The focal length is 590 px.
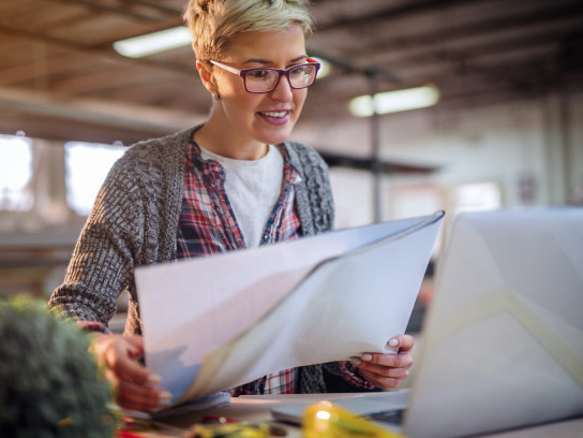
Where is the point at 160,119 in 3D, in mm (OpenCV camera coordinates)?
(-2535, -1914, 11397)

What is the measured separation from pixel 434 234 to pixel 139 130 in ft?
8.23

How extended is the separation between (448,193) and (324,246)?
10840 millimetres

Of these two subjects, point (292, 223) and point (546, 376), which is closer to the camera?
point (546, 376)

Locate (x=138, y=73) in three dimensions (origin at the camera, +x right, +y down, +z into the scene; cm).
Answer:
(-227, -215, 876)

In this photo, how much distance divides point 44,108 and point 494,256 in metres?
2.51

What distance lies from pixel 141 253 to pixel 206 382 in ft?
1.36

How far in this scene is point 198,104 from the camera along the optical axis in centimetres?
1079

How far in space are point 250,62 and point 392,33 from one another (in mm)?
6824

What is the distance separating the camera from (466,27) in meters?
7.09

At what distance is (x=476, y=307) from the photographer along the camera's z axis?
22.4 inches

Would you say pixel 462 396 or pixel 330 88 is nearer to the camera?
pixel 462 396

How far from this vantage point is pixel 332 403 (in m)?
0.74

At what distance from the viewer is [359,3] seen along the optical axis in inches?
250

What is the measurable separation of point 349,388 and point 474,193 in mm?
10294

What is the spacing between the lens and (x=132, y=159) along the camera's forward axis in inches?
41.7

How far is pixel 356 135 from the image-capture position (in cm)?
1224

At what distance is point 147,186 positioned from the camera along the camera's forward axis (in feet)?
3.36

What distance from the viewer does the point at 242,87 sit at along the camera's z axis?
1.03 meters

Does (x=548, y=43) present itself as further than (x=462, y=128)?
No

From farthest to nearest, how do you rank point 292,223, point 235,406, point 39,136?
point 39,136
point 292,223
point 235,406

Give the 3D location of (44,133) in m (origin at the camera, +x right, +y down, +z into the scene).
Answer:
(-1.12, -0.39, 2.68)

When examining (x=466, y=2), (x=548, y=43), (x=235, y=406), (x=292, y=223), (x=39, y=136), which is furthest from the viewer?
(x=548, y=43)
